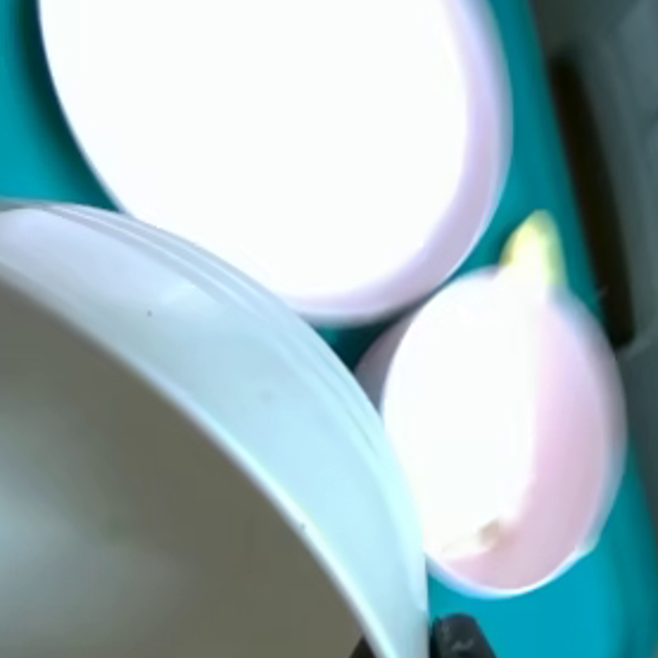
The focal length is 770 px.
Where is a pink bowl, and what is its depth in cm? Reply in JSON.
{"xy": [488, 374], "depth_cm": 32.5}
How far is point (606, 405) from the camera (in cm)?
32.6
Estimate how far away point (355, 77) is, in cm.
30.6
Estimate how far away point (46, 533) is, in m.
0.128
